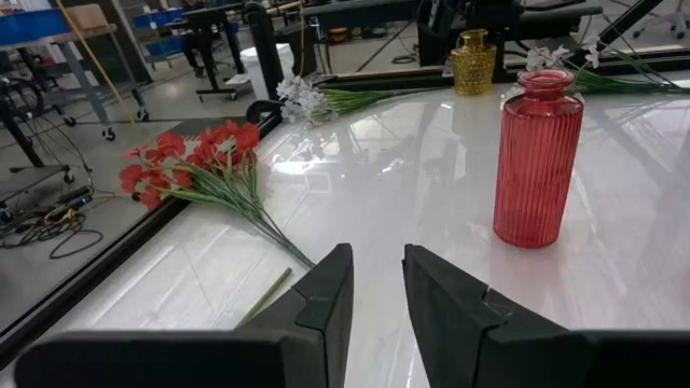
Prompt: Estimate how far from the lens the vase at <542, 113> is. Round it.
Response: 23 centimeters.

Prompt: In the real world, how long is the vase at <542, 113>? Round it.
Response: 14 centimeters.

